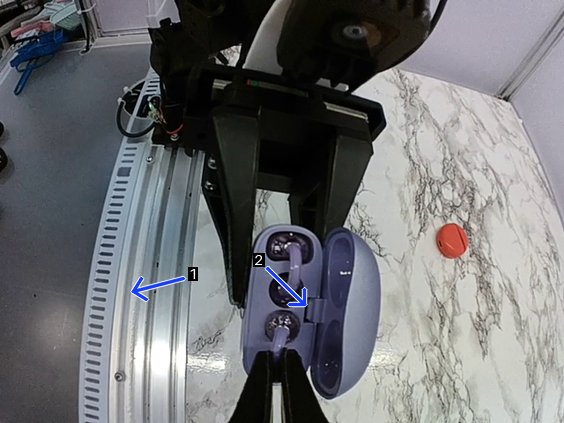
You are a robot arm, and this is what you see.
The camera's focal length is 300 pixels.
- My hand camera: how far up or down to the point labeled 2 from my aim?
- 0.9 cm up
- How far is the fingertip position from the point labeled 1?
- ~27.2 cm
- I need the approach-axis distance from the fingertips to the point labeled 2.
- ~2.1 cm
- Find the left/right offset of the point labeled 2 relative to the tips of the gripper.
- 1.0 cm to the right
